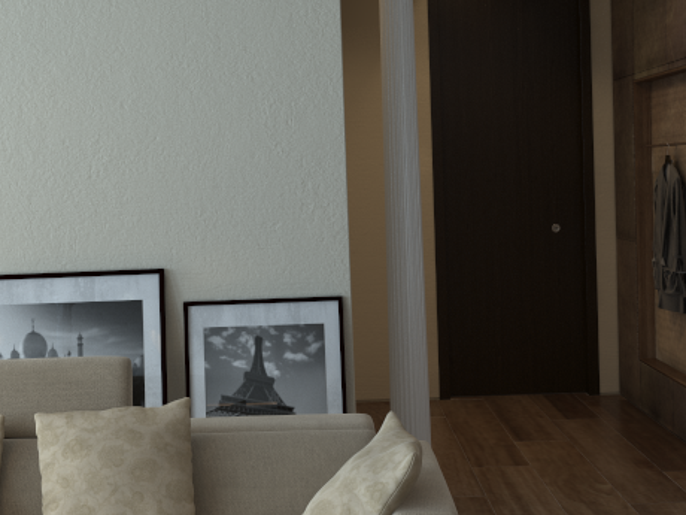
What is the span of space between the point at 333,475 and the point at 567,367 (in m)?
4.92

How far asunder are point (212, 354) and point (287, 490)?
65.1 inches

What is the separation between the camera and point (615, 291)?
8.78 m

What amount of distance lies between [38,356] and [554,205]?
419 centimetres

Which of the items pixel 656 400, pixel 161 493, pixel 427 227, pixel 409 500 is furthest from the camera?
pixel 427 227

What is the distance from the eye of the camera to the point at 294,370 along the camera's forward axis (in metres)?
5.76

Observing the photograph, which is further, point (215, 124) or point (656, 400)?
point (656, 400)

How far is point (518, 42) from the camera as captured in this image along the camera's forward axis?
345 inches

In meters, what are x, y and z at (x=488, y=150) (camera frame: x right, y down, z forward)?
(0.94, -0.70, 8.80)

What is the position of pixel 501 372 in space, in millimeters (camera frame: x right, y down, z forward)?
(1044, 762, 8891)

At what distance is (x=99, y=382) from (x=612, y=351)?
16.9ft

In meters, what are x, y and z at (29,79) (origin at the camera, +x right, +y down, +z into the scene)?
(-1.38, -0.78, 5.73)

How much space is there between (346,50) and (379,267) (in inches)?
56.5

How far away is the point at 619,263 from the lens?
869 cm

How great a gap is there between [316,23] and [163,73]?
2.30 feet

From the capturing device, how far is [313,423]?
442 cm

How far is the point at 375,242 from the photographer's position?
344 inches

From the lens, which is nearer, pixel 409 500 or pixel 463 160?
pixel 409 500

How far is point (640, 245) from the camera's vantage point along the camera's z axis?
324 inches

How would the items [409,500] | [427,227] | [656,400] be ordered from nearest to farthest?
[409,500]
[656,400]
[427,227]

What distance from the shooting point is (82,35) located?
18.8 ft

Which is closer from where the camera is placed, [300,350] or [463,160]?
[300,350]

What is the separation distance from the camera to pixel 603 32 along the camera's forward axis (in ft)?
28.5
